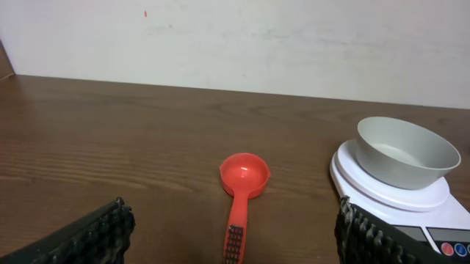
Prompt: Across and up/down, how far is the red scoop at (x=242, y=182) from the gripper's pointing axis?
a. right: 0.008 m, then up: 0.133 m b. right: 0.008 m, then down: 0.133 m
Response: b

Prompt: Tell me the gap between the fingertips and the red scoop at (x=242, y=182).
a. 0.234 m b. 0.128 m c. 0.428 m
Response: a

